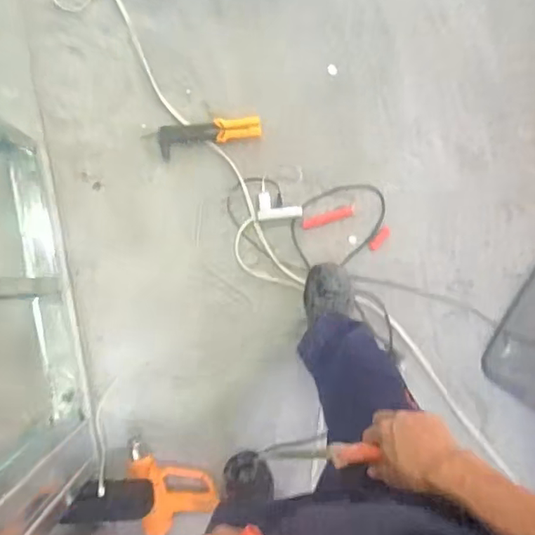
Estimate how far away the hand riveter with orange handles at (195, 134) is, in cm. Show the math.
Opposite edges: (158, 145), (260, 119)
Real size ≈ 26.4 cm
Apparent size = √((260 - 158)² + (145 - 119)²) = 105 px
Focal length ≈ 540 px
Distance = focal length · real size / apparent size = 540 · 26.4 / 105 = 135.8 cm
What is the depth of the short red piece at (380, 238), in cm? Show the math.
Opposite edges: (388, 227), (370, 250)
Real size ≈ 7.4 cm
Apparent size = √((388 - 370)² + (250 - 227)²) = 29 px
Distance = focal length · real size / apparent size = 540 · 7.4 / 29 = 137.8 cm
